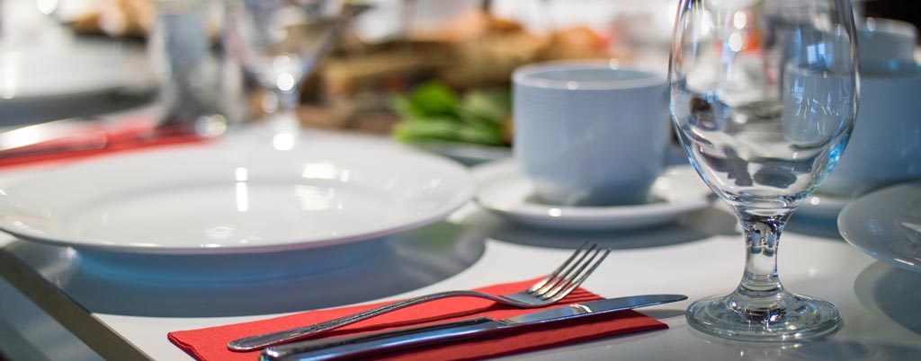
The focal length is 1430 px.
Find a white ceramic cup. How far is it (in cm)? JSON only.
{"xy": [589, 131], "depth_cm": 83.8}
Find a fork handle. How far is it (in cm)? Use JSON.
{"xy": [341, 321], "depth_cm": 63.3}
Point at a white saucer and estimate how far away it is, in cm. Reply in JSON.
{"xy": [523, 210], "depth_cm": 81.3}
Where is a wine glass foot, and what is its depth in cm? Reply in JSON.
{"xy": [764, 317], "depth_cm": 64.3}
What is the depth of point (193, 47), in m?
1.247
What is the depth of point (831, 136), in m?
0.618
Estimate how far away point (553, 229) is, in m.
0.835
